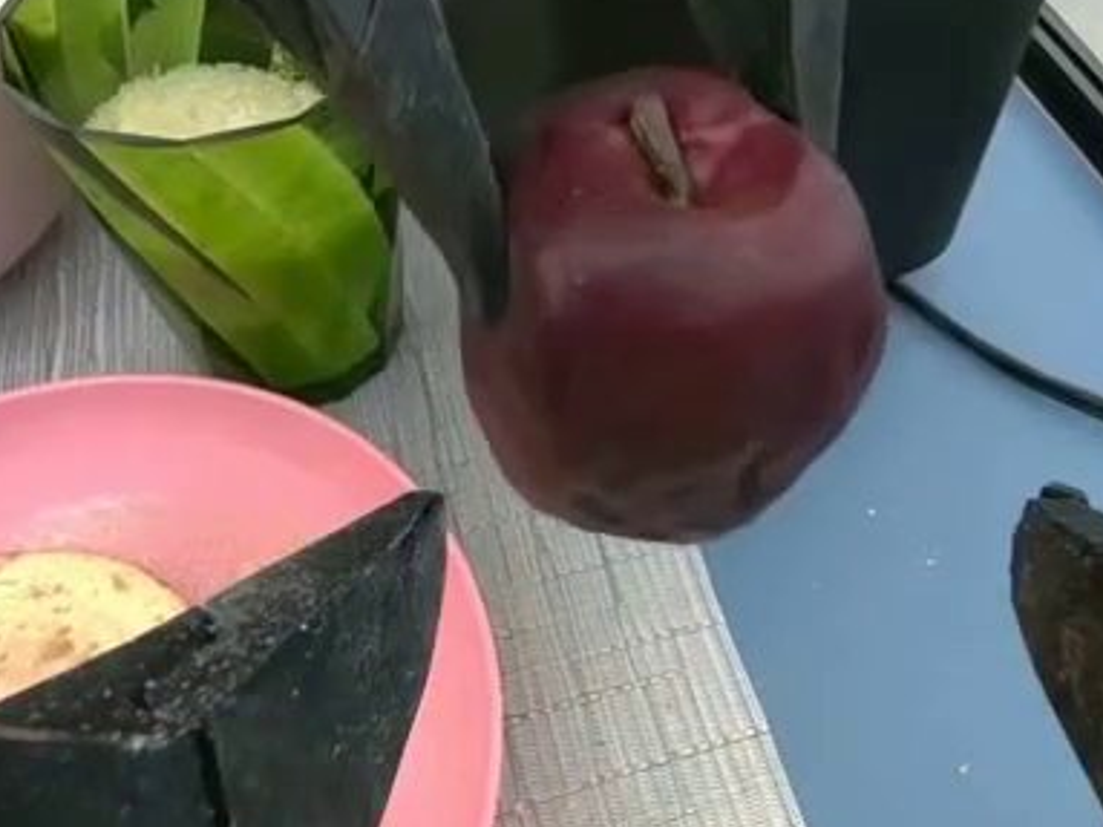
1. Can you tell how far the green cup is from the camera?
0.207 meters
2. Judging by the image, how wide do you think the dark red apple is?
0.053 meters
3. Quick check: how far is the green cup at (246, 214) from the dark red apple at (669, 370)?
0.132 meters
